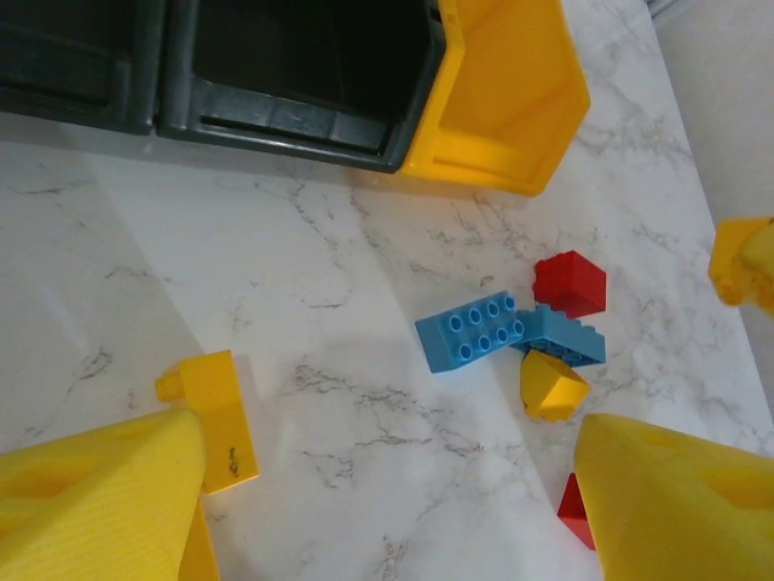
**Would it be wrong to say the gripper is to the left of the red lego at column 571, row 283 in the wrist camera image?**
No

**Tapping the yellow bin at column 509, row 102 on its right edge sends it which way, toward the centre or away from the centre of the image?**
Toward the centre

**Placing a thin print of this photo face up on a lightbox and looking down, which side would the yellow bin at column 509, row 102 appear on: left or right?**
Right

